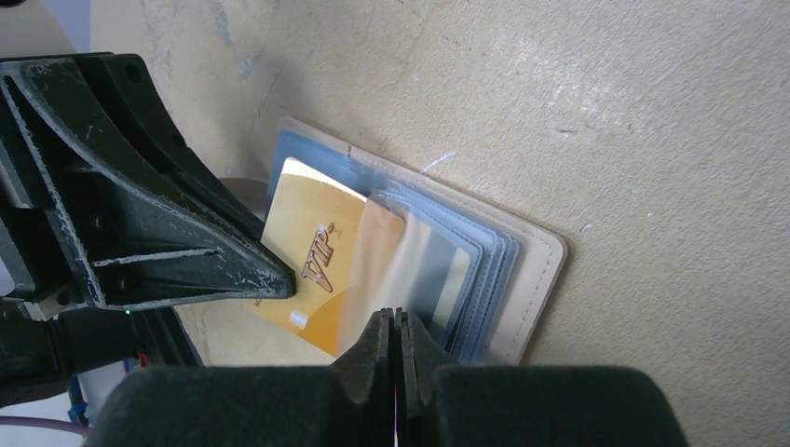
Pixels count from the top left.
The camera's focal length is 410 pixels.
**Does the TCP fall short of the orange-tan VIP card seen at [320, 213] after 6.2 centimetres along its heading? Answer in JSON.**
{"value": false}

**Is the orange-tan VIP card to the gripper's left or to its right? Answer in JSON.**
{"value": "left"}

